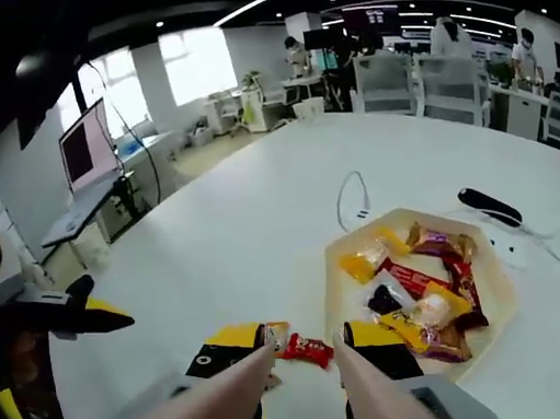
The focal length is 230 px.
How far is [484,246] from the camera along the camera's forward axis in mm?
184

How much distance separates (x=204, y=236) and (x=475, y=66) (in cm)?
161.7

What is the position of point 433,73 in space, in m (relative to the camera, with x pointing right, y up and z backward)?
(0.964, 0.907, -1.070)

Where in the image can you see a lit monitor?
(84,151)

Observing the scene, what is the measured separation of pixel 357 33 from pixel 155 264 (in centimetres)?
266.7

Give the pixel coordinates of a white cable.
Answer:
(352,199)

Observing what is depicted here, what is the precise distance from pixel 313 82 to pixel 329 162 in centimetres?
338.4

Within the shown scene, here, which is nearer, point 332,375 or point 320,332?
point 332,375

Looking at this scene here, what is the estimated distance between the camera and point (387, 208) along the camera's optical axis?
1.059ft

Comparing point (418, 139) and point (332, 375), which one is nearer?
point (332, 375)

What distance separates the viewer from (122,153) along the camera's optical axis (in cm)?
184.6

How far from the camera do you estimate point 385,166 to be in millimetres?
427

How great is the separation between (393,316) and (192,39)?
18.797 ft

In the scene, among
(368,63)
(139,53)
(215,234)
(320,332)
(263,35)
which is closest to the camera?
(320,332)

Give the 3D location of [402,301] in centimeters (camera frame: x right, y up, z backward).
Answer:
(11.4, -8.8, -18.5)

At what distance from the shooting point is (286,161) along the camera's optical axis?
22.09 inches

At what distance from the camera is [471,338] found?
0.127 meters

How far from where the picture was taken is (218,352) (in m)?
0.070

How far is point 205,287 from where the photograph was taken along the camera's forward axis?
0.290 m
